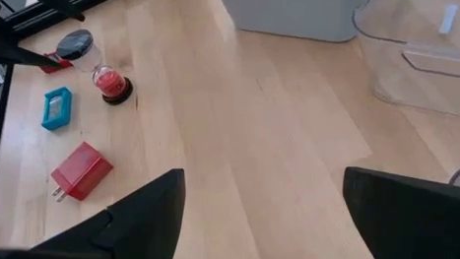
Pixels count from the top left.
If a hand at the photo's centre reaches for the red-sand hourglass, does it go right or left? left
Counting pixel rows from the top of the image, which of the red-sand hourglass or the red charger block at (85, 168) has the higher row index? the red charger block
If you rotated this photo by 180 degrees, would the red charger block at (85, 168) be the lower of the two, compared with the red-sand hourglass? no
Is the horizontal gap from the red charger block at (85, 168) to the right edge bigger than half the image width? yes
